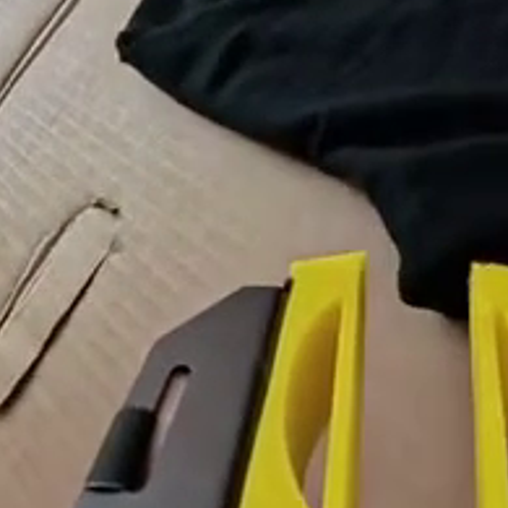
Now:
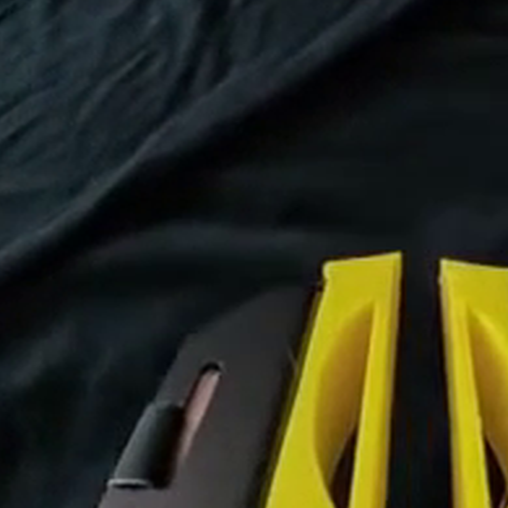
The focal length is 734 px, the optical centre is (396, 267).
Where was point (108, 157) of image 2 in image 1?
out of view
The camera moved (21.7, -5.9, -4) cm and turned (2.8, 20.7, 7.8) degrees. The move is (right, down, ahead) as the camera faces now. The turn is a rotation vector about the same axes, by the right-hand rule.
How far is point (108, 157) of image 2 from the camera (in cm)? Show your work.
Same point in image 1: out of view, so can't triangulate
Estimated depth ≈ 30.5 cm
